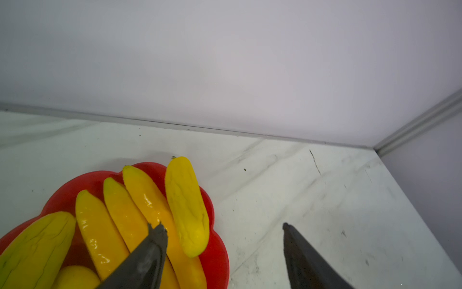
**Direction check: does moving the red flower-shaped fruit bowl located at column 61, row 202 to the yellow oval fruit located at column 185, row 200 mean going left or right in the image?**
Right

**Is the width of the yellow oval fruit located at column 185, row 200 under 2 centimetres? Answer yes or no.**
No

